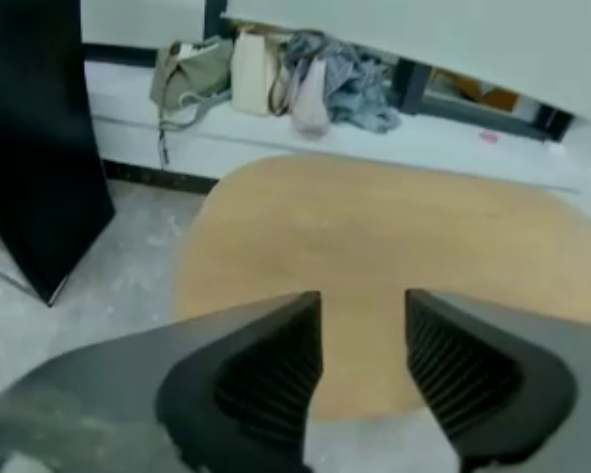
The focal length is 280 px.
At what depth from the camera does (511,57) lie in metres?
0.71

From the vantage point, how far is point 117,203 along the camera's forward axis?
1.05 metres

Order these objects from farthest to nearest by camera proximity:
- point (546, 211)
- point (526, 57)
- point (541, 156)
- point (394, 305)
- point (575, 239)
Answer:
point (541, 156), point (526, 57), point (546, 211), point (575, 239), point (394, 305)

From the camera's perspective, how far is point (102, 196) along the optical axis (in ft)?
2.93

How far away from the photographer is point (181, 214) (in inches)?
41.87

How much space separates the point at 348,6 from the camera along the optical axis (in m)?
0.73

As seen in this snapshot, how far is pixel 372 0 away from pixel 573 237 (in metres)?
0.96

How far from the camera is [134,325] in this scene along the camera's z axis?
0.78 m

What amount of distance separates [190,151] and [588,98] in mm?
1693

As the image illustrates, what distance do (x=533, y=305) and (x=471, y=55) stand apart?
90.6cm

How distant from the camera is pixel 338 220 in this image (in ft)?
1.60

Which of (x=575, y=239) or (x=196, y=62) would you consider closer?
(x=575, y=239)

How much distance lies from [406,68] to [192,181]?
3.182 feet

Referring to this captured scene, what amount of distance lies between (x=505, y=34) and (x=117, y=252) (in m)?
1.57

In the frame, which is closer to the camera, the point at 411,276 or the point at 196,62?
the point at 411,276

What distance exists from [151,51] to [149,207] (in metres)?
0.65

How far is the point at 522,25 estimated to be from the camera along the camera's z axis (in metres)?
0.61

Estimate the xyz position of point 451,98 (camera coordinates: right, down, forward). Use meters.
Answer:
(0.784, -0.666, 1.156)

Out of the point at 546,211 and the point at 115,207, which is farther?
the point at 115,207

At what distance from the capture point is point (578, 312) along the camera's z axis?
1.214 ft

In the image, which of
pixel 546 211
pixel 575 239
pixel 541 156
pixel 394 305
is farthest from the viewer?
pixel 541 156

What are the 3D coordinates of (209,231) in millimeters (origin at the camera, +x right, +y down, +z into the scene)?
(-131, -4, 441)

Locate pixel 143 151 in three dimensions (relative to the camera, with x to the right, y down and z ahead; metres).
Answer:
(-0.585, -0.288, 1.004)
